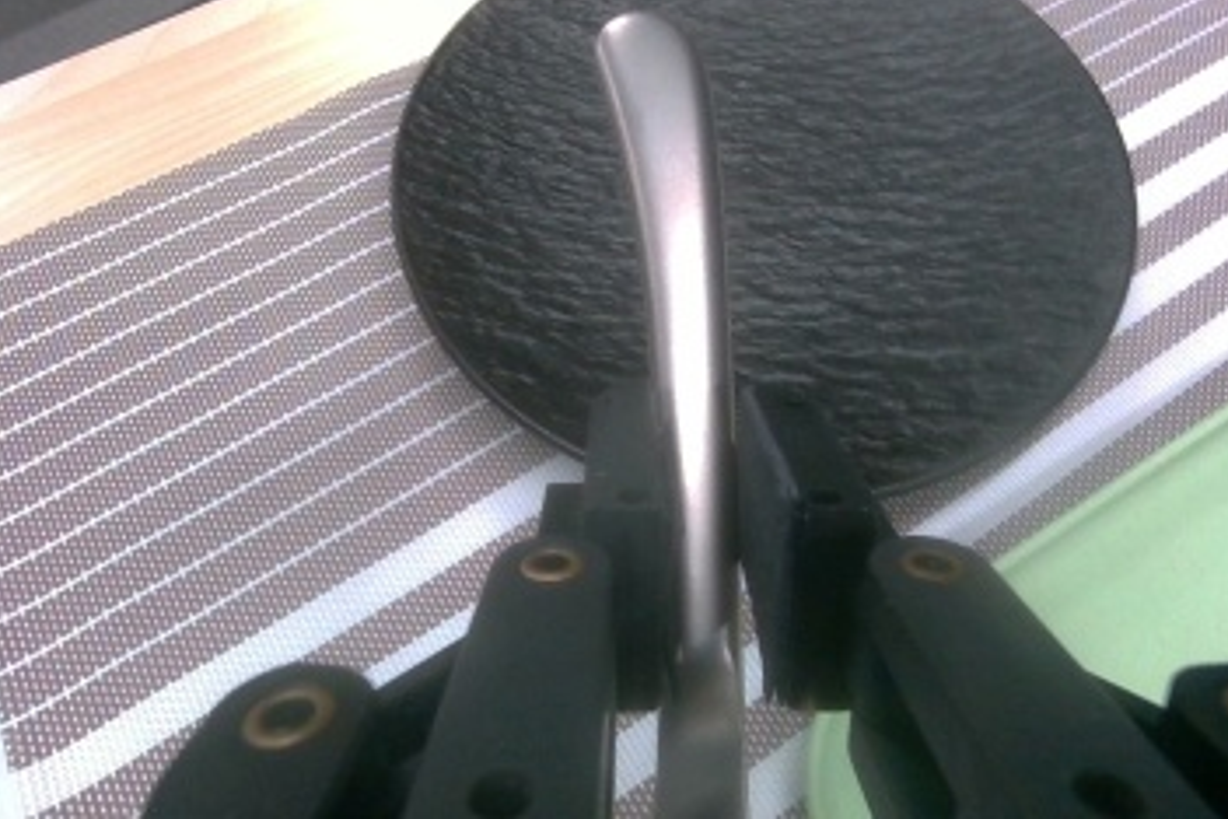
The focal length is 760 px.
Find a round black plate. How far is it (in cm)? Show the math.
Location: (865, 187)
Edges: (397, 236), (1135, 236)
Size in the image = 1135 - 397 = 738 px
Physical size ≈ 20.0 cm
Depth = focal length × physical size / size in the image = 760 × 20.0 / 738 = 20.6 cm
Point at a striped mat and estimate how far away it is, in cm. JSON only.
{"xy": [183, 418], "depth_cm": 21.0}
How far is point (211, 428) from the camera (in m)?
0.208
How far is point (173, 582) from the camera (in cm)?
19.2
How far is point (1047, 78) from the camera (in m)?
0.228
